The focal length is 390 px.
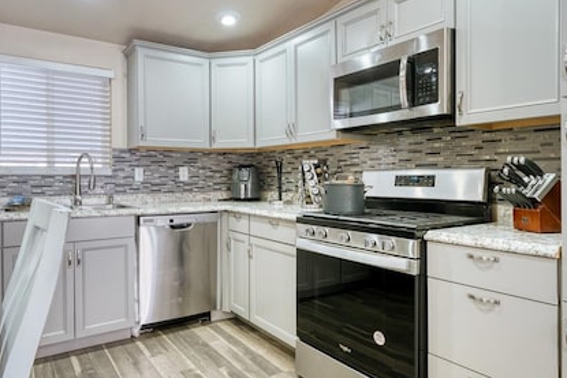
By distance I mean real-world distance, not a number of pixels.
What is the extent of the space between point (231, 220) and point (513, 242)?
1910 millimetres

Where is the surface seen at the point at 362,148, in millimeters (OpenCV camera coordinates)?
(536, -285, 2761)

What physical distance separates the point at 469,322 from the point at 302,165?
1.69 m

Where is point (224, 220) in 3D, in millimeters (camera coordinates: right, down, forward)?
(-456, 237, 2982)

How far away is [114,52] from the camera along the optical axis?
313cm

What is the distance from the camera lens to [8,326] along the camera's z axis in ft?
3.22

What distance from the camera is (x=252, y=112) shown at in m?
3.20

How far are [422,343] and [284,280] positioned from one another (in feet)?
3.12

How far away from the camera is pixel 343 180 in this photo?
86.3 inches

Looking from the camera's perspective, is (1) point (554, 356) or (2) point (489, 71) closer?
(1) point (554, 356)

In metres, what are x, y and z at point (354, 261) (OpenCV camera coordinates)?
(0.33, 0.34, 1.89)

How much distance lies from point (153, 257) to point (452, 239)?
1.95m

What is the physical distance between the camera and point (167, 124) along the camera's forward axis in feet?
10.1

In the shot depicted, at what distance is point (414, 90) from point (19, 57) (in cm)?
271

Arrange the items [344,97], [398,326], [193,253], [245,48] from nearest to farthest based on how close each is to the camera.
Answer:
[398,326], [344,97], [193,253], [245,48]

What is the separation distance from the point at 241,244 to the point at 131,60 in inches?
67.5

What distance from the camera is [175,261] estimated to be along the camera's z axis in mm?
2796

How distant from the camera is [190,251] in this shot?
285cm

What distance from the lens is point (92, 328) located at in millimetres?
2497

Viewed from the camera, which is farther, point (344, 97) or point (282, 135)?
point (282, 135)

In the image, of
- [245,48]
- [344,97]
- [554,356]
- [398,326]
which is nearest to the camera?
[554,356]

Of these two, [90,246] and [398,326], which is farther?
[90,246]

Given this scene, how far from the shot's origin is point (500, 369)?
1.48 meters
